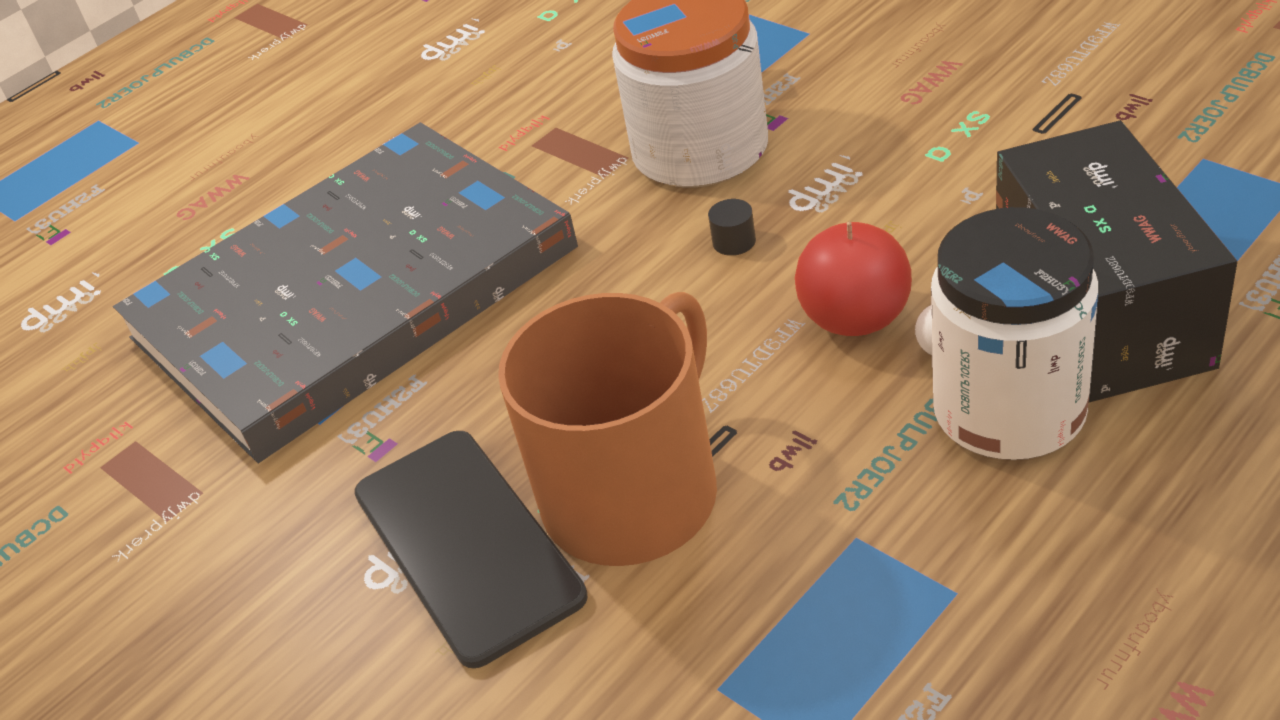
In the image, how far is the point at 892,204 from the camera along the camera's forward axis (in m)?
0.86

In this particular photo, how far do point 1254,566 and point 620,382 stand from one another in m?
0.31

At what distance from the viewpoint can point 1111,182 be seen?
735 millimetres

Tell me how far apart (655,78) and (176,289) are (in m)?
0.32

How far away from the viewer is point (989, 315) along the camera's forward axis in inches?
25.42

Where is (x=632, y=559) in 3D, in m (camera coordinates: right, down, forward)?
(-0.004, 0.096, 0.696)

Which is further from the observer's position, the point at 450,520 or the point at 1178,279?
the point at 450,520

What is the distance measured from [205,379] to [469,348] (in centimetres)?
14.8

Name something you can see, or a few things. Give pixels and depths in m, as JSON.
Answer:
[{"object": "jar", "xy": [1013, 332], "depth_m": 0.647}, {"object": "mug", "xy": [625, 463], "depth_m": 0.650}]

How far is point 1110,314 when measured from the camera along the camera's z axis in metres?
0.69

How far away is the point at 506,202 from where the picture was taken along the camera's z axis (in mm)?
881

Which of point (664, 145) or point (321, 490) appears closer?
point (321, 490)

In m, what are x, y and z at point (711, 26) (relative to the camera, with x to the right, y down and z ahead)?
(0.042, -0.197, 0.850)

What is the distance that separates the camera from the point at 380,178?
92.1 centimetres

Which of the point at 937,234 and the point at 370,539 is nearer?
the point at 370,539

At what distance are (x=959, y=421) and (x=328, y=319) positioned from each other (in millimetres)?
361

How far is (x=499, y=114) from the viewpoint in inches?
39.40

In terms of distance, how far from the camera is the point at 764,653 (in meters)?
0.65
